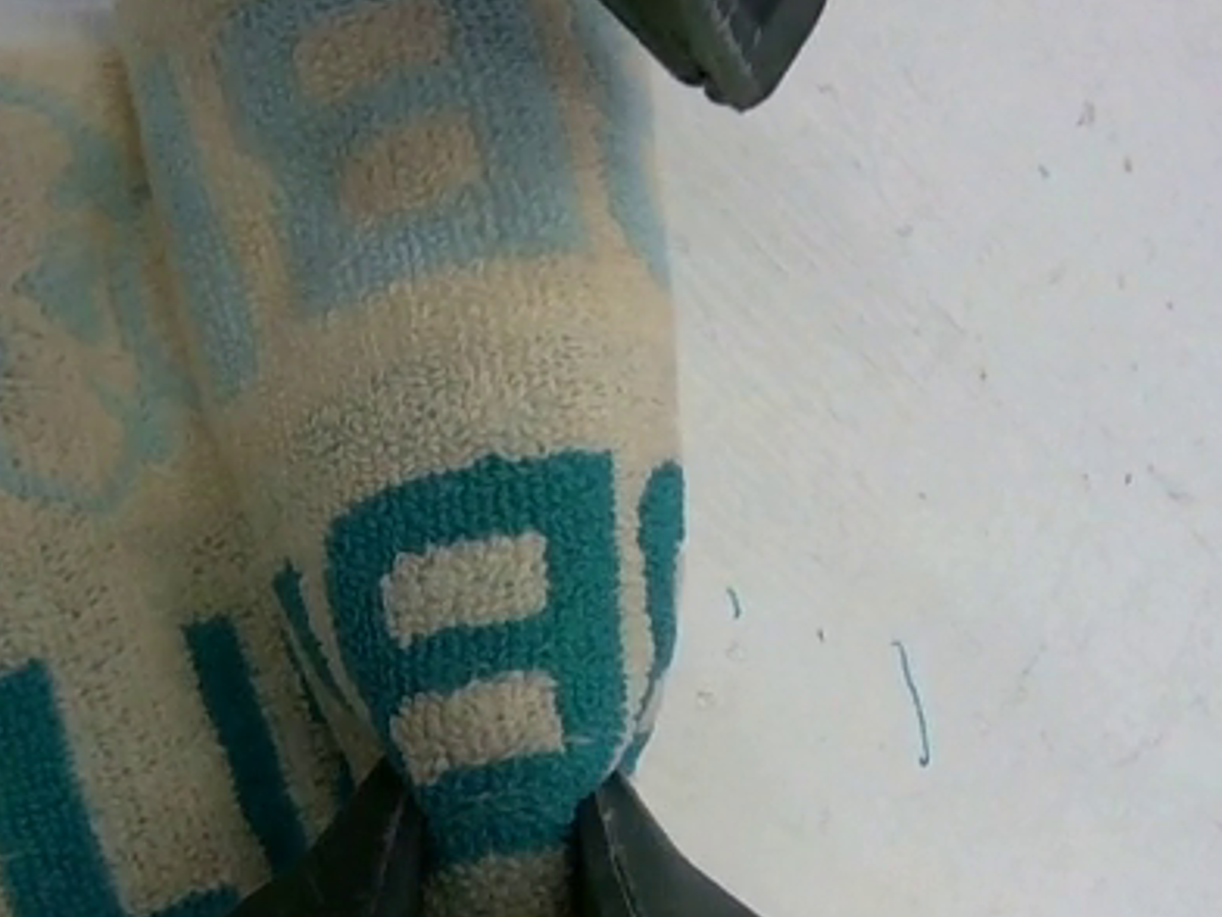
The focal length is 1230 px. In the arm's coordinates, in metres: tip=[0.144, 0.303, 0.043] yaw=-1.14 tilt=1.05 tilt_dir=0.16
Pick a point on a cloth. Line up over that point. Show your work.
Cloth: pixel (91, 431)
Spot straight below the gripper: (400, 786)
Error right in the image ≈ -0.047 m
Error up in the image ≈ 0.045 m
Image right, in the arm's axes = (cos(yaw), sin(yaw)) = (cos(-1.14), sin(-1.14)) = (0.418, -0.909)
Image up, in the arm's axes = (-sin(yaw), cos(yaw)) = (0.909, 0.418)
Move = error right * image right + error up * image up = -0.047 * (0.418, -0.909) + 0.045 * (0.909, 0.418) = (0.021, 0.062) m
Goal = tip + move = (0.144, 0.303) + (0.021, 0.062) = (0.165, 0.365) m
Distance to move = sqrt(0.021^2 + 0.062^2) = 0.065 m
Lined up before the move (within 0.02 m)? 0.065 >= 0.02, so no
